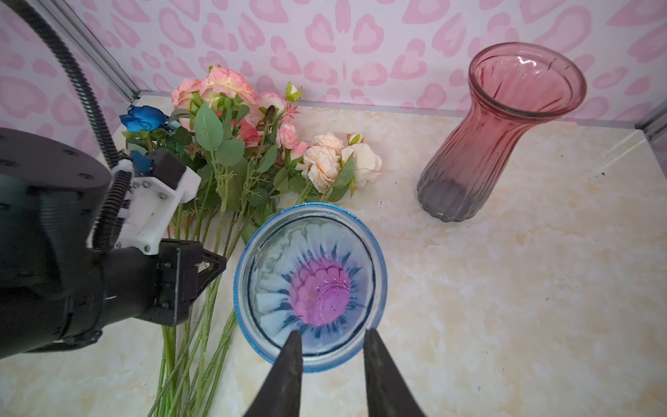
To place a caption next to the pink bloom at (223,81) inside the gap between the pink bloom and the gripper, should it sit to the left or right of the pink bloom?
Right.
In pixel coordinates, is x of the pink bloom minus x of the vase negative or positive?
Negative.
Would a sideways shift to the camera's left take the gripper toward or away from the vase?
Away from.
